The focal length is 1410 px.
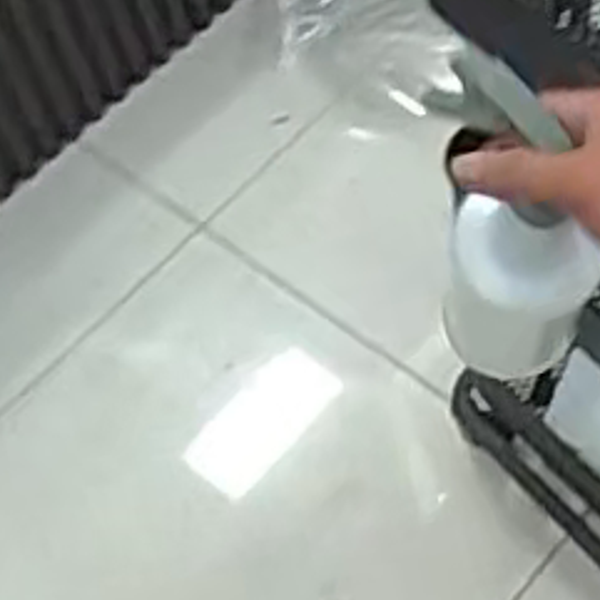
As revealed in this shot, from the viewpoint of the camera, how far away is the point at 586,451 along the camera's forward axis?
4.519 ft

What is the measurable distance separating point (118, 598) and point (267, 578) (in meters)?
0.154

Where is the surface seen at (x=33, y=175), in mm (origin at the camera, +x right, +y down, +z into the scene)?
(-334, -157, 1811)

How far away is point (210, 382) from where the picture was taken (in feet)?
5.504

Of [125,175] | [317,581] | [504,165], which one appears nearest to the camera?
[504,165]

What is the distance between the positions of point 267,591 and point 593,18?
76.7 centimetres

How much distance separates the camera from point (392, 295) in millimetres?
1802

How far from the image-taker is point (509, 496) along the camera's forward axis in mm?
1485

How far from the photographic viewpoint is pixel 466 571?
1452mm

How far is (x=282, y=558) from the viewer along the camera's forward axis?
149.2 cm

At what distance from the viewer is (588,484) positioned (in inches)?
54.91

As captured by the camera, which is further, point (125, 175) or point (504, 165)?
point (125, 175)

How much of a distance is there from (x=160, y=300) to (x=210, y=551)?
1.039ft

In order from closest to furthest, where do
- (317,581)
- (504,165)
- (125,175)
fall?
(504,165)
(317,581)
(125,175)

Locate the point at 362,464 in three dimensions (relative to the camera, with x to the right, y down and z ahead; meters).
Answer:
(0.068, 0.180, 1.540)

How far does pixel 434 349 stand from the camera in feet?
4.973

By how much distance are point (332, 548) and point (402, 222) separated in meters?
0.507

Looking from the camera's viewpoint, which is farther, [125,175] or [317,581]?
[125,175]

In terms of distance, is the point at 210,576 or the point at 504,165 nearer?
the point at 504,165

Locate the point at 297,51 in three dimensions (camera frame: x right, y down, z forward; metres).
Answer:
(-0.003, -0.312, 1.767)

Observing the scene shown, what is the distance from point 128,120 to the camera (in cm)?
184.0

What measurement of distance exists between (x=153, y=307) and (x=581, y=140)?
1080mm

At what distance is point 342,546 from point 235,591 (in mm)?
120
